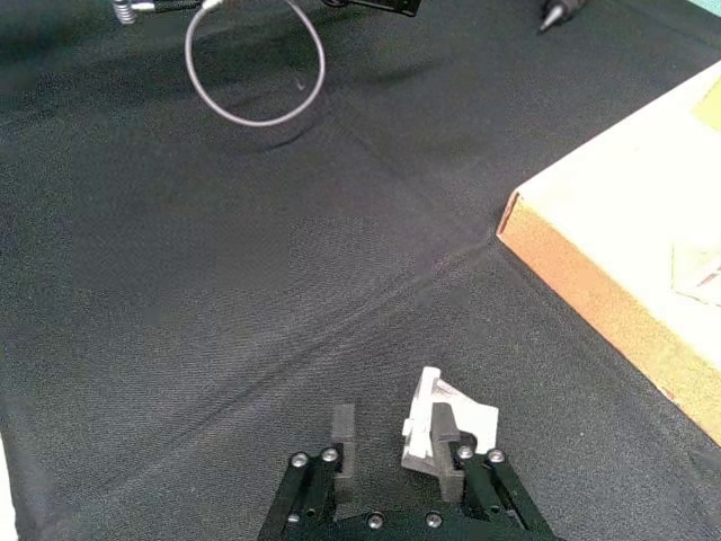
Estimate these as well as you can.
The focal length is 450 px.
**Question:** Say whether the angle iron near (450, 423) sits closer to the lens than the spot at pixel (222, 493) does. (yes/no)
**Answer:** yes

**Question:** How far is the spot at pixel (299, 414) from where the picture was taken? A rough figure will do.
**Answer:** The spot at pixel (299, 414) sits about 209 millimetres away.

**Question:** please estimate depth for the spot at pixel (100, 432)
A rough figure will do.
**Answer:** Maybe 204 millimetres.

